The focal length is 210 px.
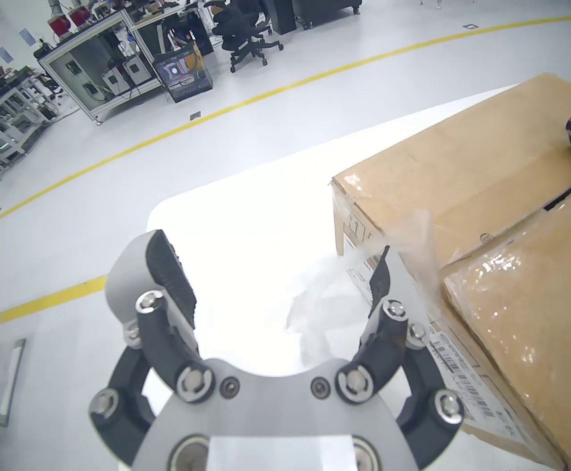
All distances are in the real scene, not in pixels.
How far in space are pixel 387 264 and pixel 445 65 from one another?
2.442 m

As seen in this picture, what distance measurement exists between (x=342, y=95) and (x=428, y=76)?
0.685 meters

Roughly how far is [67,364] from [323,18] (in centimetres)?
417.0

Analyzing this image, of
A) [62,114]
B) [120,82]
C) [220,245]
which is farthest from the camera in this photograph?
[62,114]

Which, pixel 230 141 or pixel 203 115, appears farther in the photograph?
pixel 203 115

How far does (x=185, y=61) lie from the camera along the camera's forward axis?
2.125 metres

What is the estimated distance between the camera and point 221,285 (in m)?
0.363

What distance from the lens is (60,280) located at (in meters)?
1.318

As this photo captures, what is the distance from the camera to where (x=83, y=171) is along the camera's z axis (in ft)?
6.689

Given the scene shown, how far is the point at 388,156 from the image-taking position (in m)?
0.202

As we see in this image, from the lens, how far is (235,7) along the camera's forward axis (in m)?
1.963

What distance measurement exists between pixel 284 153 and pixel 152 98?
2308 mm

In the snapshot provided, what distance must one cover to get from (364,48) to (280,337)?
277.8 centimetres

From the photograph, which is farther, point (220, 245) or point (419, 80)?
point (419, 80)

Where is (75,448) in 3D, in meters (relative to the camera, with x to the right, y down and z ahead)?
(-0.882, 0.916, 0.787)

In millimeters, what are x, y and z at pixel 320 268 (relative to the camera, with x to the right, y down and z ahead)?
(66, 48, 336)

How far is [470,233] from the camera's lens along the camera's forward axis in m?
0.145

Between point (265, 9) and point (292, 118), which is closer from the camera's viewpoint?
point (292, 118)

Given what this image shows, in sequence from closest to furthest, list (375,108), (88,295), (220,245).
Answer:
(220,245) → (88,295) → (375,108)

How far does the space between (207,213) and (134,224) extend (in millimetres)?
1282

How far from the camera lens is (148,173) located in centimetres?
171.9

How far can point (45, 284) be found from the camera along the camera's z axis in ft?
4.377

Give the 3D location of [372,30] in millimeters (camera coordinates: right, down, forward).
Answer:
(1045, -2301, 2195)
